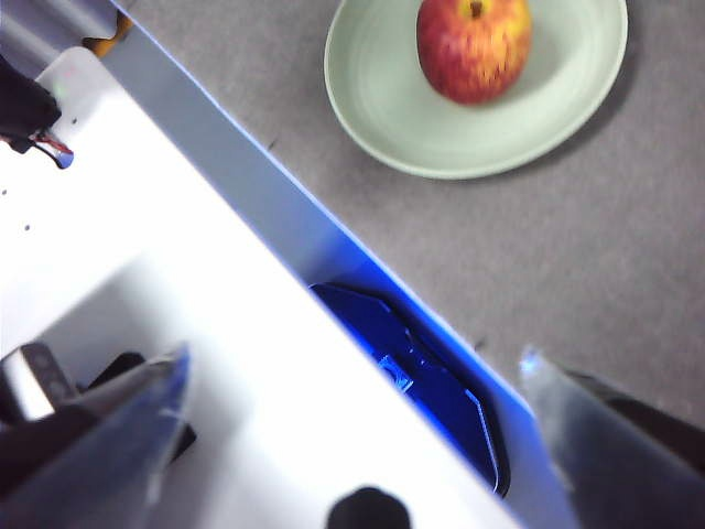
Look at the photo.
Behind the point at [367, 504], at a greater camera distance, sits the point at [369, 412], by 18.3 centimetres.
The distance from the camera to the plate at [397, 100] is 36.6 centimetres.
The depth gap between the point at [288, 506] and the farther point at [320, 140] is 5.8 centimetres.
Seen from the camera, the point at [340, 137] lies at a depth of 37.3 centimetres.
Comparing the point at [190, 224] and the point at [424, 55], the more distant object is the point at [190, 224].
The 3D distance between the plate at [397, 100] and the point at [320, 140] comes to 6.4 centimetres.
